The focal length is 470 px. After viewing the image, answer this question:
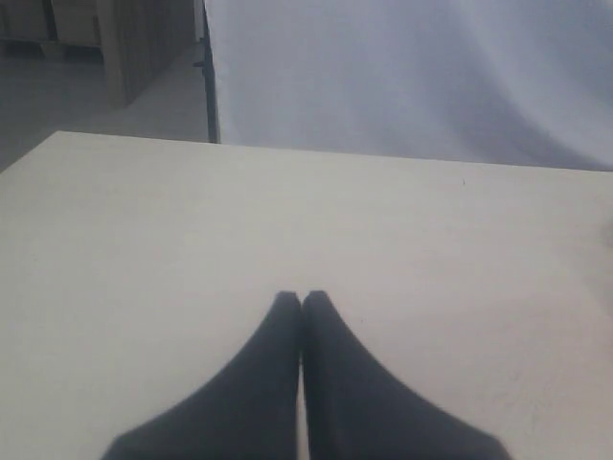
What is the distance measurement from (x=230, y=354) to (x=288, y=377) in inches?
11.49

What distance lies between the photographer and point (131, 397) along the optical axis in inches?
12.45

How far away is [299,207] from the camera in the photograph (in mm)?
536

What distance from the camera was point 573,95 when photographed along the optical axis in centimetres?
88.5

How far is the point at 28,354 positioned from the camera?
0.341 meters

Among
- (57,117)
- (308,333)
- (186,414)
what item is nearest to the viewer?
(186,414)

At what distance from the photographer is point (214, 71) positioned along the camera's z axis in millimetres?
873

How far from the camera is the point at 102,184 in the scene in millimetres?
552

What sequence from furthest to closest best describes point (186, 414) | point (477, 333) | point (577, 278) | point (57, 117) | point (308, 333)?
point (57, 117) → point (577, 278) → point (477, 333) → point (308, 333) → point (186, 414)

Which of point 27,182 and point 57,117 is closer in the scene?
point 27,182

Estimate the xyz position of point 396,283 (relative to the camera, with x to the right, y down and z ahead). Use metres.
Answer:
(0.083, 0.068, 0.431)

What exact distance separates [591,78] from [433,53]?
0.960ft

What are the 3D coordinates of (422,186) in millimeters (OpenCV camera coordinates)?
(150, -28, 599)

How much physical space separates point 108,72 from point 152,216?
7.576ft

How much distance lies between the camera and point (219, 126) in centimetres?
92.1

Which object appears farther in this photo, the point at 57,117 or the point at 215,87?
the point at 57,117

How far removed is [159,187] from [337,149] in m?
0.460

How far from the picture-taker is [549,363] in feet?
1.173

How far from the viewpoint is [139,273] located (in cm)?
42.2

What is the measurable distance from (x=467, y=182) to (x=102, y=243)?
1.446 feet

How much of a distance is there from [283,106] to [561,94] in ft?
1.705

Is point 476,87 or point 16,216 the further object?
point 476,87

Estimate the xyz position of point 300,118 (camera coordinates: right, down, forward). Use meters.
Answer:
(-0.009, -0.176, 0.915)
